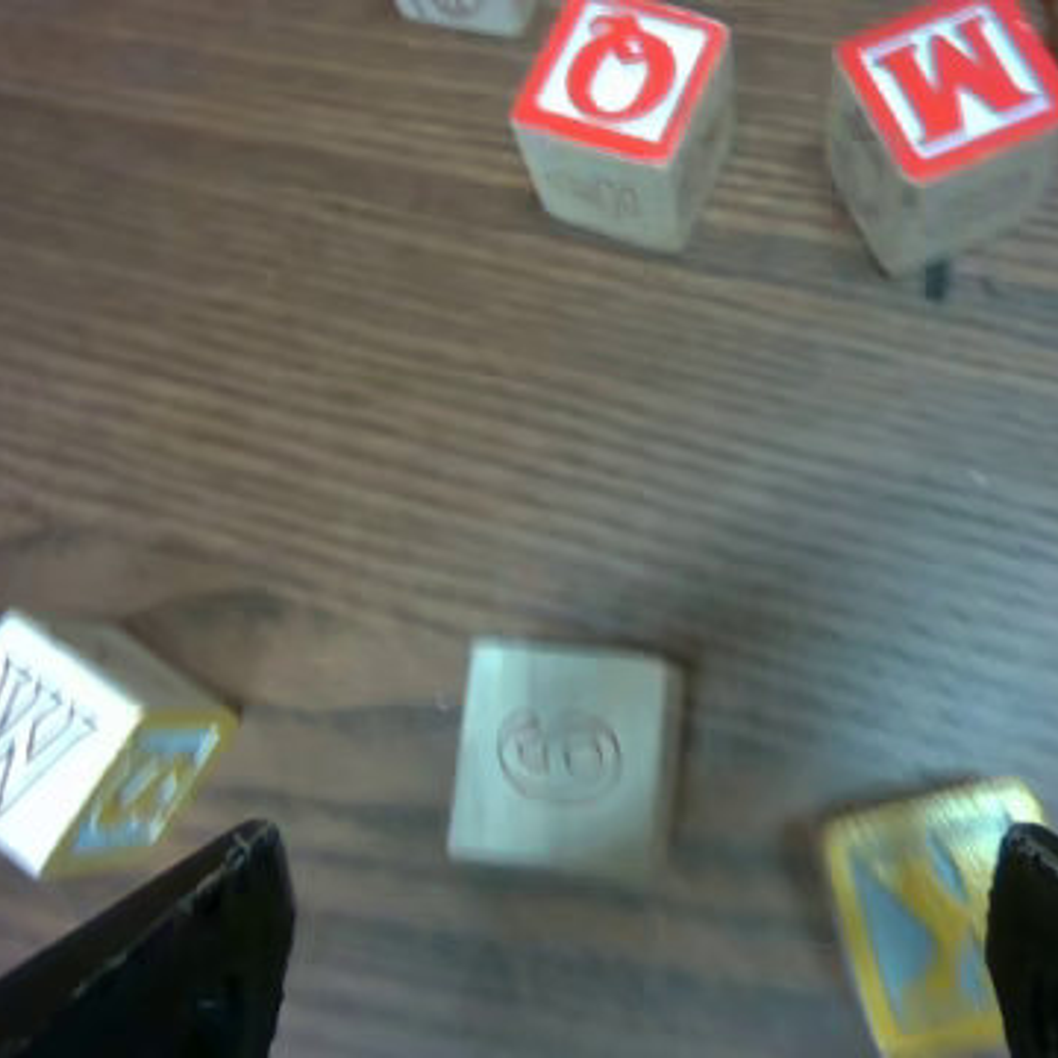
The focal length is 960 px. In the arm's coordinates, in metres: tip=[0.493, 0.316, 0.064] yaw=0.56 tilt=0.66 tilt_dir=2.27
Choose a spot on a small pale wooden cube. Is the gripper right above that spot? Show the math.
Small pale wooden cube: at (72, 739)
Spot straight below the gripper: (663, 839)
Gap right in the image ≈ -0.091 m
Gap up in the image ≈ 0.012 m
Image right, in the arm's axes = (cos(yaw), sin(yaw)) = (cos(0.56), sin(0.56)) = (0.847, 0.531)
Image up, in the arm's axes = (-sin(yaw), cos(yaw)) = (-0.531, 0.847)
Move = gap right × image right + gap up × image up = -0.091 × (0.847, 0.531) + 0.012 × (-0.531, 0.847) = (-0.083, -0.038) m
New position = tip + move = (0.493, 0.316) + (-0.083, -0.038) = (0.410, 0.278) m
Distance to move = √((-0.083)² + (-0.038)²) = 0.091 m
Lined up (within 0.02 m)? 0.091 ≥ 0.02, so no
